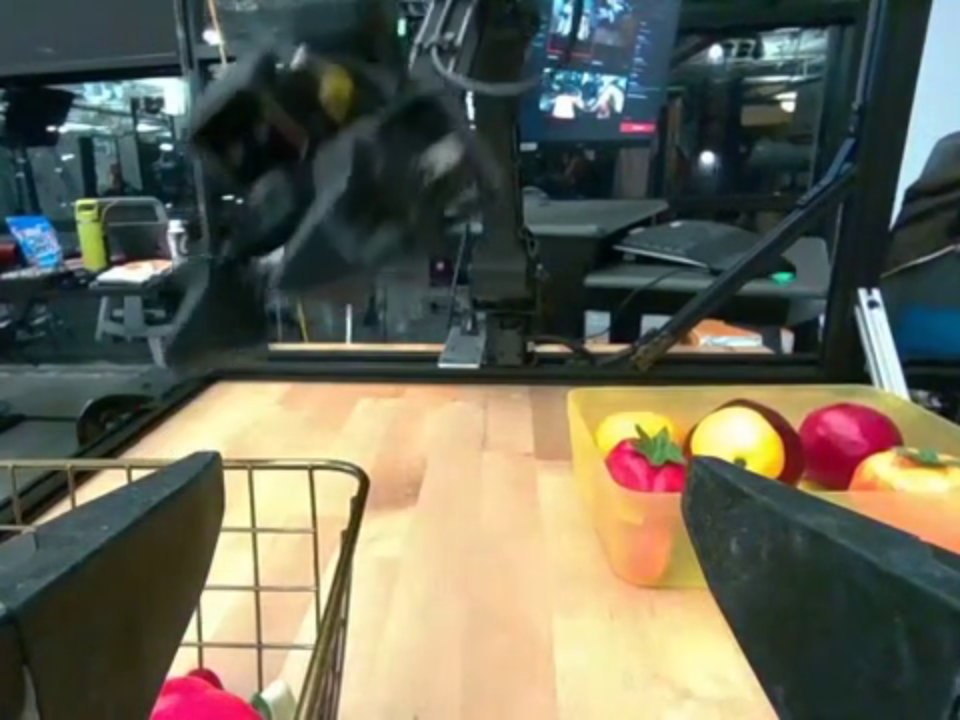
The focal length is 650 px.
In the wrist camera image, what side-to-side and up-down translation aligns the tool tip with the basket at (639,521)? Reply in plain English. Just 12.3 cm right and 15.2 cm down.
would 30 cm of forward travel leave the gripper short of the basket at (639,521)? no
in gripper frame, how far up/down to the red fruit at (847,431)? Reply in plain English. It's 11.8 cm down in the gripper's frame.
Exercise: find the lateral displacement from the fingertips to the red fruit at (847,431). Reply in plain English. Estimate: 26.6 cm right.
